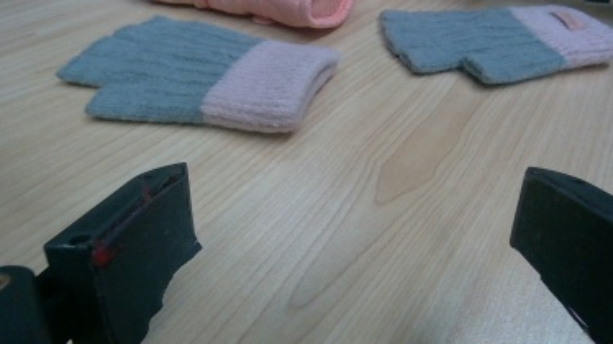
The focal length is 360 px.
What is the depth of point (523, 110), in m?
0.210
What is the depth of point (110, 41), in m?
0.234
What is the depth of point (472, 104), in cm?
21.3
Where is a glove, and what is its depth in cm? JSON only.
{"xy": [186, 72], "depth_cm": 20.9}
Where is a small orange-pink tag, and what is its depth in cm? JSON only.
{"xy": [574, 25], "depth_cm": 25.3}
